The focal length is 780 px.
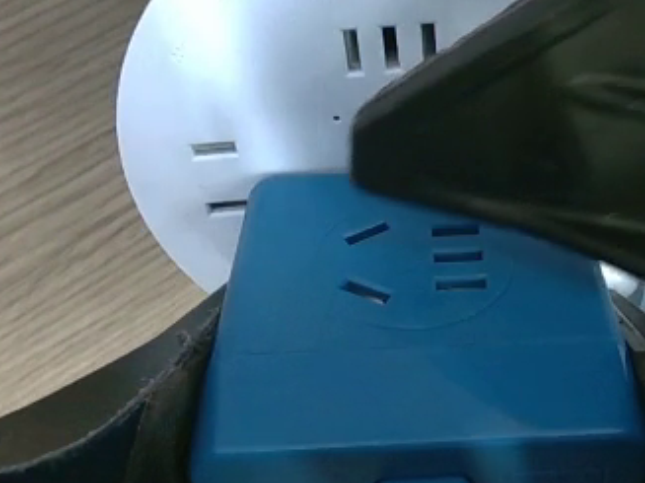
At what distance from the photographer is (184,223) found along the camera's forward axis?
149 mm

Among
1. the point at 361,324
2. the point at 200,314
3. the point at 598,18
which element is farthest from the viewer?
the point at 200,314

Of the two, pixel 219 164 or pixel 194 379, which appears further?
pixel 219 164

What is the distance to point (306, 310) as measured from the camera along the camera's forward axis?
0.366ft

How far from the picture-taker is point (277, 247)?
0.401 ft

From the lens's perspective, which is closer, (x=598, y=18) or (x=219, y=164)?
(x=598, y=18)

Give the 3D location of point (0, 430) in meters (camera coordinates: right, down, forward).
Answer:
(-0.032, 0.019, 0.086)

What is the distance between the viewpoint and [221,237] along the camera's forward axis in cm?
15.1

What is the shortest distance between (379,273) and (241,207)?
0.137 feet

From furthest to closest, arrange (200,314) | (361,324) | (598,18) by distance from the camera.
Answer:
(200,314) → (361,324) → (598,18)

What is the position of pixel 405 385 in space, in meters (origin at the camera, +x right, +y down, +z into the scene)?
(0.011, 0.018, 0.099)

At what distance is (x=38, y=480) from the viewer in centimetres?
6.8

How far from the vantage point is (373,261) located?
4.59 inches

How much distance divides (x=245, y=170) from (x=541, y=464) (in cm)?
7.4

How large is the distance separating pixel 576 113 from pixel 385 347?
0.040 meters

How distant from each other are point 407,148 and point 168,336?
0.044 m

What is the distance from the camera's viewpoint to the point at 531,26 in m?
0.092

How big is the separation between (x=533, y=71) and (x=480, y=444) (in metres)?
0.047

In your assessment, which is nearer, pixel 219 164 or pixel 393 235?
pixel 393 235

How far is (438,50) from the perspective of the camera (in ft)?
0.419

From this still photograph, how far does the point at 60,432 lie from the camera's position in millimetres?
84

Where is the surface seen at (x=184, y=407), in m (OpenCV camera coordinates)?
(-0.017, 0.021, 0.104)
